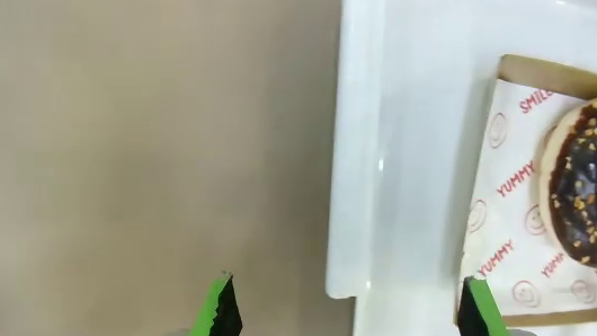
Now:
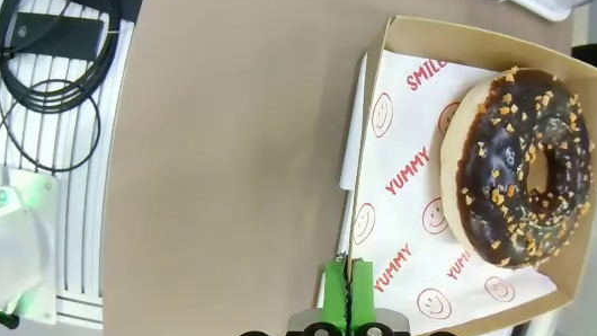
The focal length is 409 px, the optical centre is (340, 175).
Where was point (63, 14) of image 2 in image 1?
out of view
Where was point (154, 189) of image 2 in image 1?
[30, 291]
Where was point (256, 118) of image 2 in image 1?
[141, 158]
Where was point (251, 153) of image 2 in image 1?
[148, 227]
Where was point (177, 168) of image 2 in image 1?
[46, 258]
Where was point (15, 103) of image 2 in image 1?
out of view
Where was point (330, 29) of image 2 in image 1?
out of view
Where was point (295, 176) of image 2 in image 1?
[240, 264]
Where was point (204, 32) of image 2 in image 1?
[40, 12]
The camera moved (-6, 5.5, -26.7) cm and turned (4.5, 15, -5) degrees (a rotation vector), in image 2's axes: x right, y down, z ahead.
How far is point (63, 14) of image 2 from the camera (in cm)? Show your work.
Same point in image 1: out of view, so can't triangulate
Depth ≈ 45.4 cm
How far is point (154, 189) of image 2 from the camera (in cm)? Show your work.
Same point in image 1: (30, 291)
Lens distortion: too large to triangulate
Depth ≈ 40.9 cm
